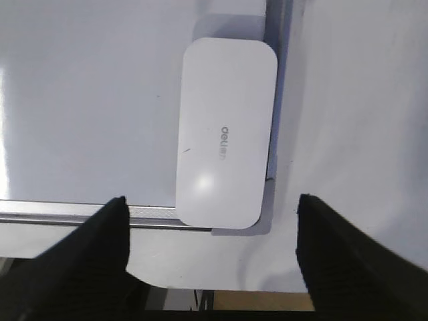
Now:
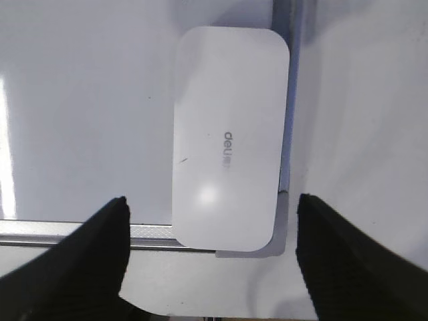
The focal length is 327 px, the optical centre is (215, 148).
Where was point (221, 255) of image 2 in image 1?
[215, 233]
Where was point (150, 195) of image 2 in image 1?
[155, 181]
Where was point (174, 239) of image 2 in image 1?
[178, 219]
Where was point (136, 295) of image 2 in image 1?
[140, 269]
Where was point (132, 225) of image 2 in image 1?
[138, 206]
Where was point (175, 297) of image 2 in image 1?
[175, 271]
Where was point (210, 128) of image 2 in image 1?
[210, 124]
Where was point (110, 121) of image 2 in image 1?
[121, 116]
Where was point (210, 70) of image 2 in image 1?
[210, 75]
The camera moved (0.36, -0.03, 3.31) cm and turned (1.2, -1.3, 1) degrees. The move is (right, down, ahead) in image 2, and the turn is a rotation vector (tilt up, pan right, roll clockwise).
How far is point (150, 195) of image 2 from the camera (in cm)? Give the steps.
Same point in image 1: (155, 181)
Lens distortion: small
With the camera's turn undone = (155, 181) rotated by (-1.2, 1.3, -1) degrees = (163, 189)
Disparity in x = 163 - 150 = 13 px
Pixels from centre = 163 - 215 = -52 px
Depth = (focal length * move right - pixels from centre * move ahead) / disparity = (327 * 0.36 - (-52) * 3.31) / 13 = (117.72 - (-172.12)) / 13 = 289.84 / 13 = 22.3 cm
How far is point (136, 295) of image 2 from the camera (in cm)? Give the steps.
Same point in image 1: (140, 269)
Lens distortion: small
With the camera's turn undone = (140, 269) rotated by (-1.2, 1.3, -1) degrees = (149, 277)
Disparity in y = 277 - 295 = -18 px
Pixels from centre = 277 - 148 = 129 px
Depth = (focal length * move down - pixels from centre * move ahead) / disparity = (327 * (-0.03) - 129 * 3.31) / (-18) = (-9.81 - 426.99) / (-18) = -436.8 / (-18) = 24.3 cm
